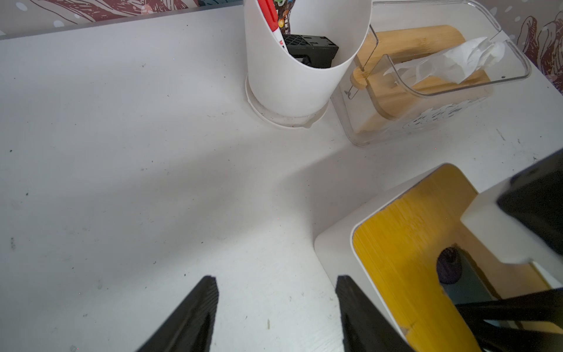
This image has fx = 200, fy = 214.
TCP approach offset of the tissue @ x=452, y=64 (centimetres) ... 13.0
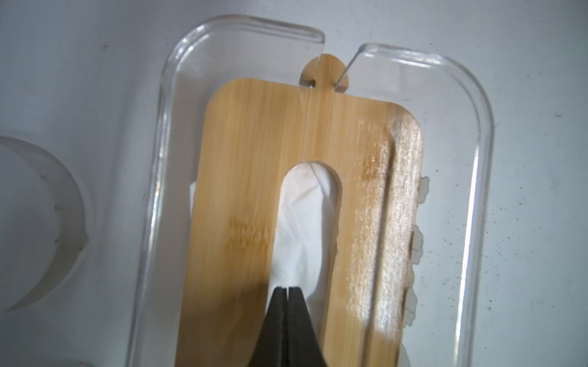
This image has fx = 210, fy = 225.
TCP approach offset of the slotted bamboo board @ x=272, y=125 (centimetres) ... 3.6
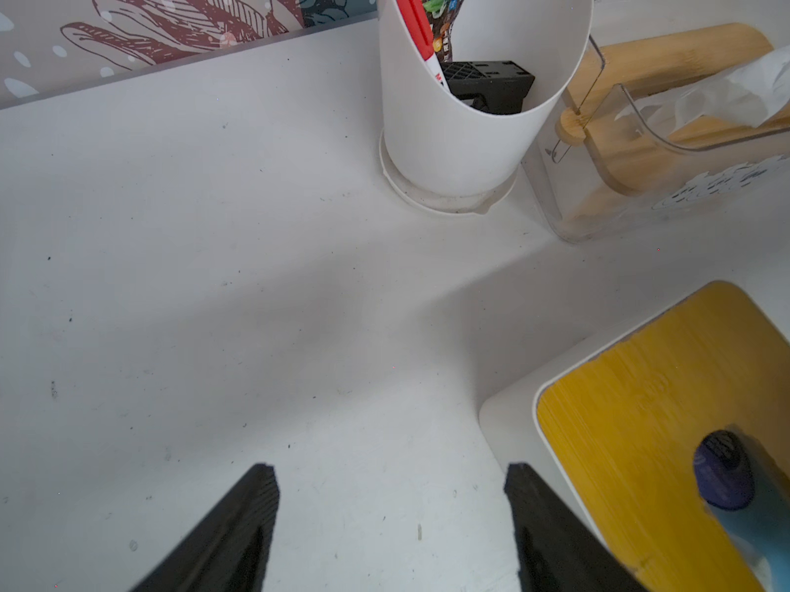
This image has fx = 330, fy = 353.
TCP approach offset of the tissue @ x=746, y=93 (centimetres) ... 12.4
